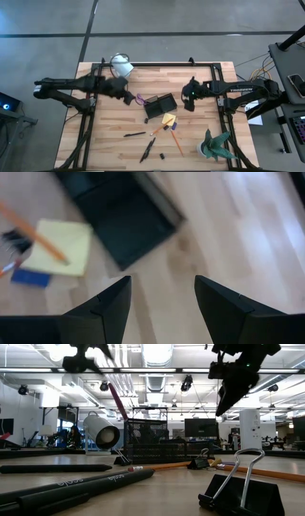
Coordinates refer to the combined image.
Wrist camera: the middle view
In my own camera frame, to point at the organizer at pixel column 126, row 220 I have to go up.
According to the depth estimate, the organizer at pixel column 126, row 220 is 24.0 cm from the camera.
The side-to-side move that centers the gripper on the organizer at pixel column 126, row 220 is 4.9 cm left.
